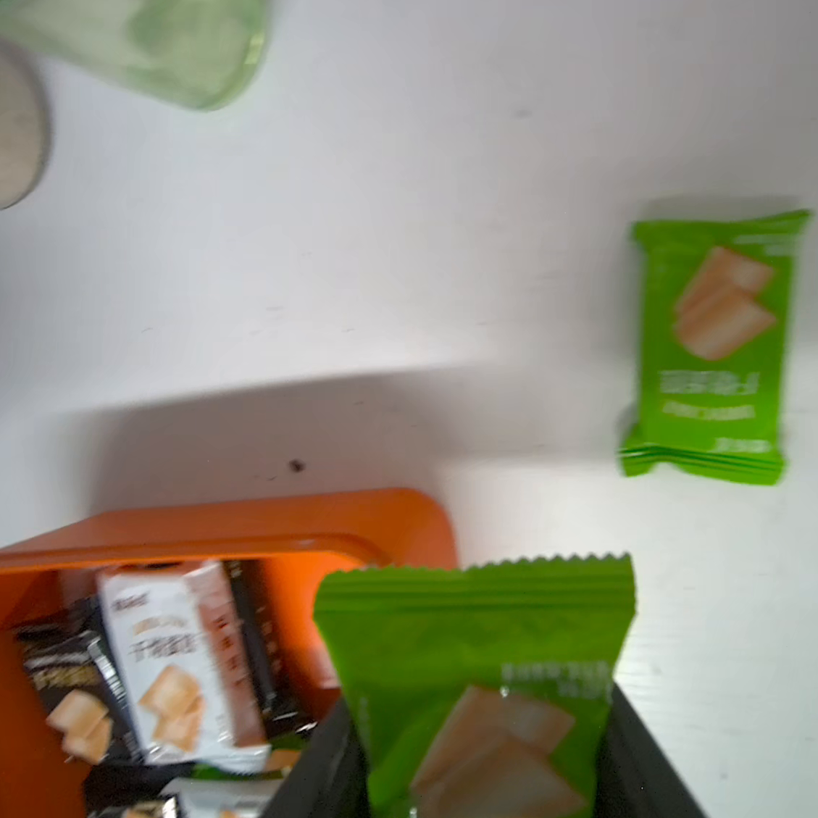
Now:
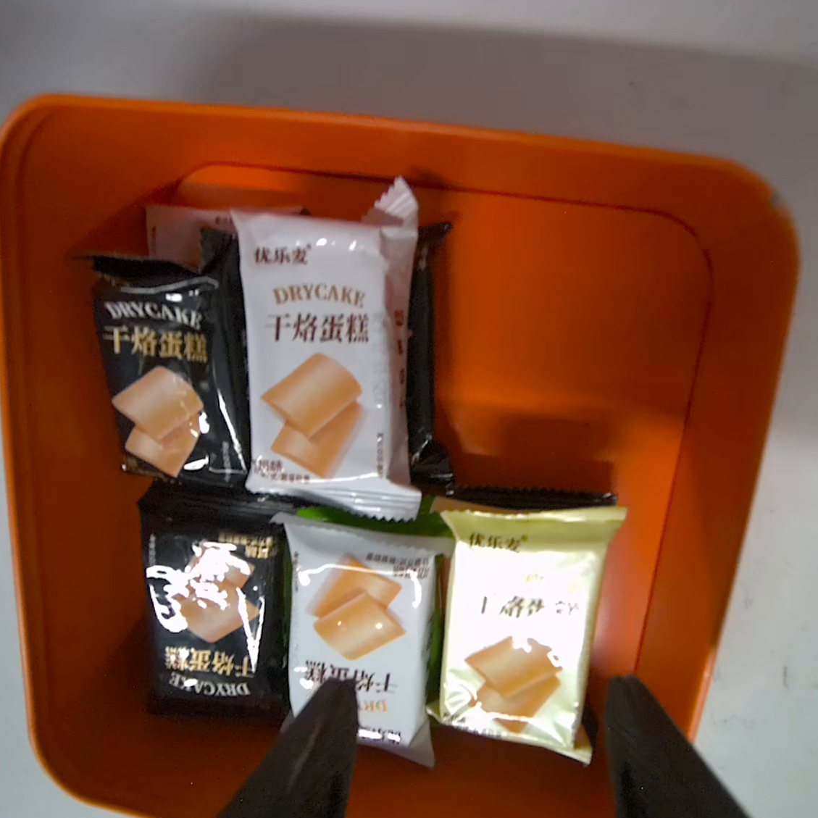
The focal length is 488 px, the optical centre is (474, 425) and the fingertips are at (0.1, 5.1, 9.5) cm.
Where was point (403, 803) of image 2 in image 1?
out of view
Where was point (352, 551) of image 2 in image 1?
[225, 803]
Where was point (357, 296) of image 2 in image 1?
[183, 621]
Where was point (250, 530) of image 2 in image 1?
[157, 796]
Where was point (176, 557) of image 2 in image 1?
out of view
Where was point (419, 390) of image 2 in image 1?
[258, 664]
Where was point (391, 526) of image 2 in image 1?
[250, 776]
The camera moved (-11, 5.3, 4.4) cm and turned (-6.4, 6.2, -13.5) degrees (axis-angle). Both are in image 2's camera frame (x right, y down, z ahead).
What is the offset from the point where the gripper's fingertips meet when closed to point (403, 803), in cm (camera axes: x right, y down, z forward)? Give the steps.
Match in image 1: out of view, so can't triangulate
Estimated depth ≈ 15.5 cm
Right of the camera ≈ -2.2 cm
Down from the camera ≈ 11.2 cm
Offset = (right, down, depth) - fingertips = (-2.2, 11.2, 15.5) - (0.1, 5.1, 9.5) = (-2.3, 6.1, 6.0) cm
Is that point where the fingertips would close? no
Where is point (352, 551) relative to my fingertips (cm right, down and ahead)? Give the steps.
Match in image 1: (225, 803)
Lens distortion: small
Without the rotation = (225, 803) rotated by (6.4, -6.2, 13.5) degrees = (98, 673)
Shift in x = 98 - 352 = -254 px
Pixels from centre = 98 - 474 = -376 px
Depth = (focal length × move right - pixels from centre × move ahead) / shift = (488 × (-11) - (-376) × 4.4) / (-254) = (-5368 - (-1654.4)) / (-254) = -3713.6 / (-254) = 14.6 cm
Right of the camera ≈ -3.6 cm
Down from the camera ≈ 3.5 cm
Offset = (right, down, depth) - fingertips = (-3.6, 3.5, 14.6) - (0.1, 5.1, 9.5) = (-3.7, -1.6, 5.1) cm
Is that point where the fingertips would close? no
